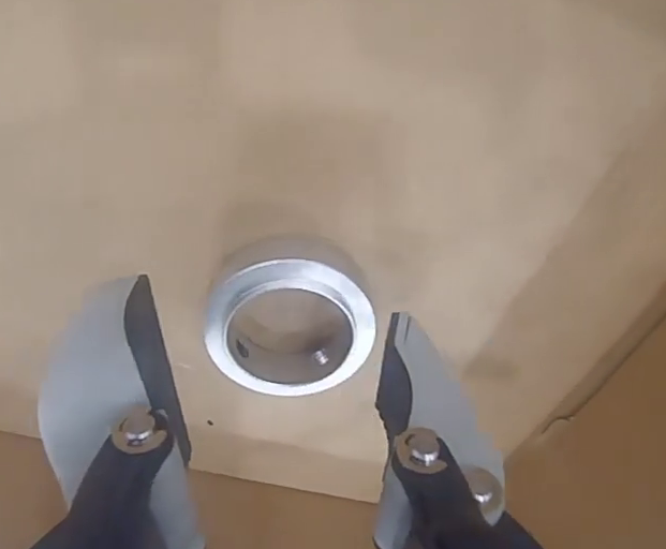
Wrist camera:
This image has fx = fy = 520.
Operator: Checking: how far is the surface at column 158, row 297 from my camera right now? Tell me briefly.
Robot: The range from the camera to the surface at column 158, row 297 is 14.9 centimeters.
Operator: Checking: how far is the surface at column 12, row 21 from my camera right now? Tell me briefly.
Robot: The range from the camera to the surface at column 12, row 21 is 11.1 centimeters.
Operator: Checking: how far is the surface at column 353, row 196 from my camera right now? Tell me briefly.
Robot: The range from the camera to the surface at column 353, row 196 is 13.9 centimeters.
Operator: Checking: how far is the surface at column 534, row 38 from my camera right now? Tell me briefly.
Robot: The range from the camera to the surface at column 534, row 38 is 12.4 centimeters.
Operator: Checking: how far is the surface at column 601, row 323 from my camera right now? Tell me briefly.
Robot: The range from the camera to the surface at column 601, row 323 is 16.5 centimeters.
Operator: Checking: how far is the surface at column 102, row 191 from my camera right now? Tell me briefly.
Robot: The range from the camera to the surface at column 102, row 191 is 13.2 centimeters.
